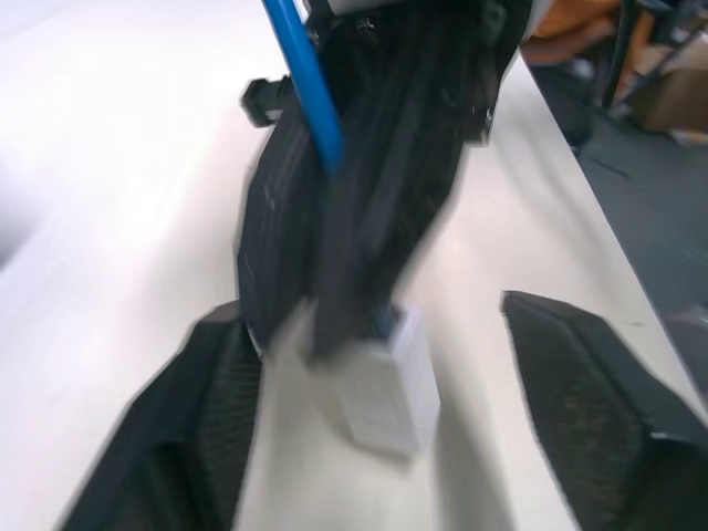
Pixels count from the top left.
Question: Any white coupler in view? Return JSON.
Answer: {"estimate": true}

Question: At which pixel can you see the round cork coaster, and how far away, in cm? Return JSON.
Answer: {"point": null, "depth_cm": null}

